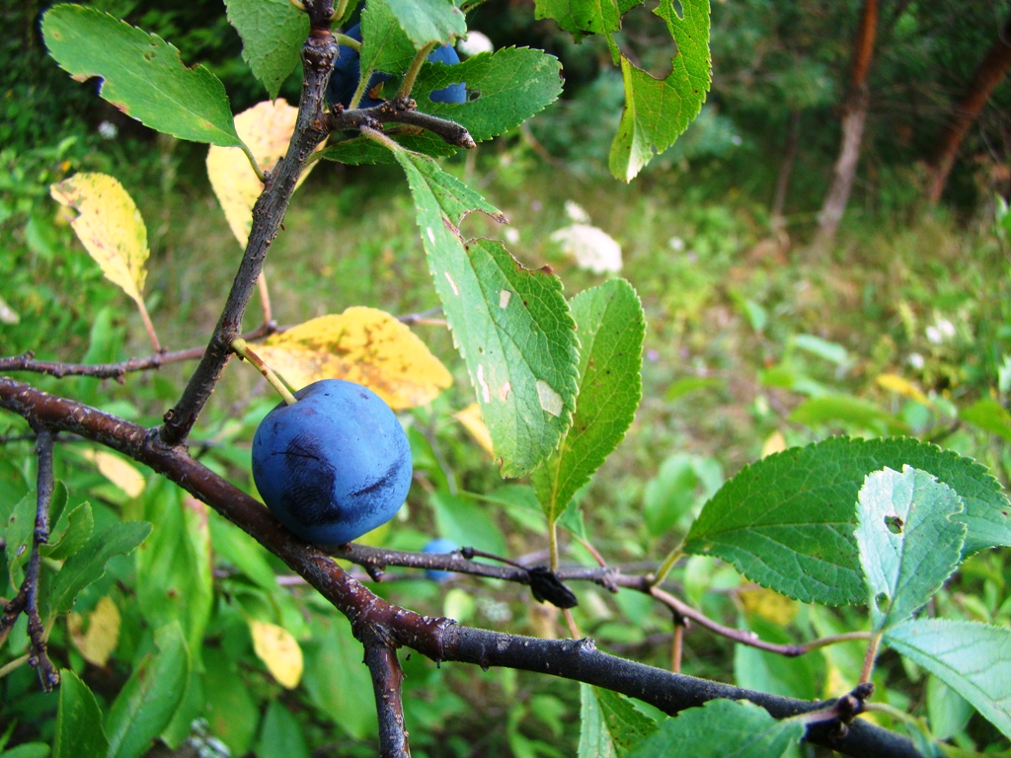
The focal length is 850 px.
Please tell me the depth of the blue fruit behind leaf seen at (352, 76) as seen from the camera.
About 8.6cm from the camera.

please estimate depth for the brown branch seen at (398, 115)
Depth: 6.8cm.

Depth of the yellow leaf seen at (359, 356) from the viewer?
The depth is 9.7cm.

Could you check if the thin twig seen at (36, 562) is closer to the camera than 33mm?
No

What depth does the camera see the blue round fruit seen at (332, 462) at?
I'd estimate 7.6cm.

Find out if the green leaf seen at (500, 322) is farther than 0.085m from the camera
No

